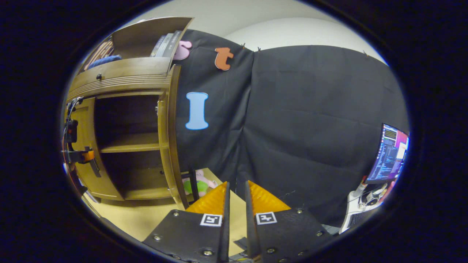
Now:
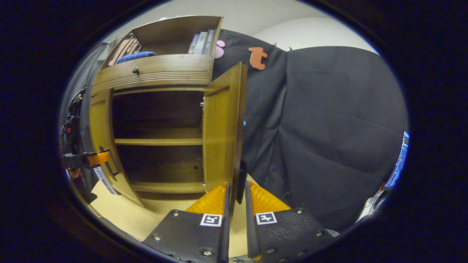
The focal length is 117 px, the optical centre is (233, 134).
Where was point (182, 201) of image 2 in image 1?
[152, 207]
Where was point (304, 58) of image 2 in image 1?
[271, 57]
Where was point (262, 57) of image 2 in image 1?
[228, 58]
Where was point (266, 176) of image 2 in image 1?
[236, 177]
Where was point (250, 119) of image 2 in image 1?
[213, 120]
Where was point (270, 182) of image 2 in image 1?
[241, 182]
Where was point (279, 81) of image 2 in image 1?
[243, 81]
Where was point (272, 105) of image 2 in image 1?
[235, 105]
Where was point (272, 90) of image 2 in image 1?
[236, 90]
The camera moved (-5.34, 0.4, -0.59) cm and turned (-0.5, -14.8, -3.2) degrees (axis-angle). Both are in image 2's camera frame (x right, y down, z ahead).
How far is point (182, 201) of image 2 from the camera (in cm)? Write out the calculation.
In image 1: (152, 207)
Lens distortion: too large to triangulate
Estimated depth: about 48.1 cm
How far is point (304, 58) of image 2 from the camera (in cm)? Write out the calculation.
In image 1: (271, 57)
Lens distortion: too large to triangulate
Estimated depth: about 67.0 cm
